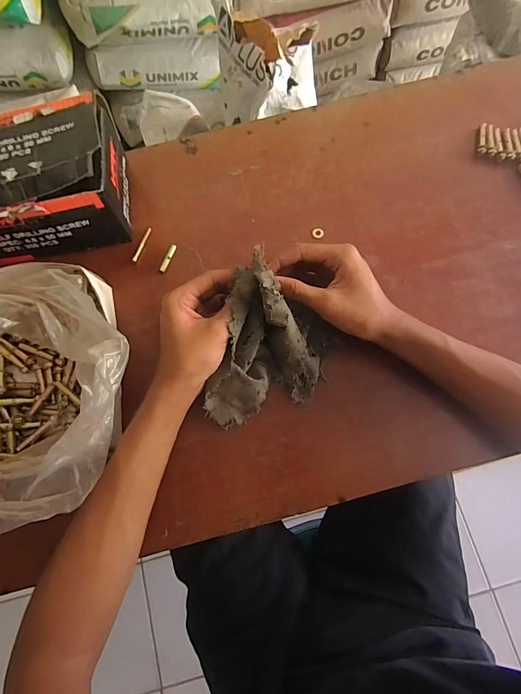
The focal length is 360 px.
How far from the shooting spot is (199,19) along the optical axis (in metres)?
0.817

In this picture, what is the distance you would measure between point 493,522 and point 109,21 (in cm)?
152.3

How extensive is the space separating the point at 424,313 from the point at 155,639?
1.050 meters

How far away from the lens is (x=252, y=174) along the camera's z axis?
18.57 inches

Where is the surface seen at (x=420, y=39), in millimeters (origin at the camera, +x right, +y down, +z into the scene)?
(458, -883, 1046)

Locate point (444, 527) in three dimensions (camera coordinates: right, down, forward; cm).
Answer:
(27.2, 26.7, 54.0)

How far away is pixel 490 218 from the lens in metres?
0.448

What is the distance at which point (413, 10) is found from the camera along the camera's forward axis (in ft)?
3.216

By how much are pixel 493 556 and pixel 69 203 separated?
1.237 meters

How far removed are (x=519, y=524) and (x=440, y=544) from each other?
0.642m

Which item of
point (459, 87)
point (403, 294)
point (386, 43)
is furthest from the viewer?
point (386, 43)

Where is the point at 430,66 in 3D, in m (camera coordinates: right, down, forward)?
(0.530, -0.875, 1.137)

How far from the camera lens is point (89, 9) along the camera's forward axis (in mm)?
752

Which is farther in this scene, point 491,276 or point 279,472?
point 491,276

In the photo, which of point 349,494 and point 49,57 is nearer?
point 349,494

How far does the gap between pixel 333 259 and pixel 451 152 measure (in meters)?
0.263

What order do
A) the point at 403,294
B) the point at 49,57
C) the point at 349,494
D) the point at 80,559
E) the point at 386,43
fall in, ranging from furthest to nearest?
the point at 386,43 > the point at 49,57 > the point at 403,294 > the point at 349,494 > the point at 80,559

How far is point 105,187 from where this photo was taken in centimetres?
37.4

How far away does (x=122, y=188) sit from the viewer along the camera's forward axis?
0.420 meters

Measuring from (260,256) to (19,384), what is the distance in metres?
0.290

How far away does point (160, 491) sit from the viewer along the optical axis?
1.224ft

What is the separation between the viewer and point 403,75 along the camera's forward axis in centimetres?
113.1

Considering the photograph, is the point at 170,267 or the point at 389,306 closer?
the point at 389,306
